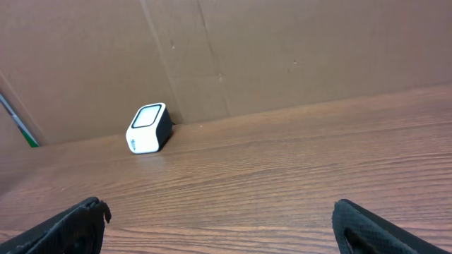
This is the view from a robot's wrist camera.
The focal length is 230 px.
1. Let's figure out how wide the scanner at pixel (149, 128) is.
The scanner at pixel (149, 128): about 0.129m.
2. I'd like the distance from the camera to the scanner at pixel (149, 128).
I'd estimate 0.570m.
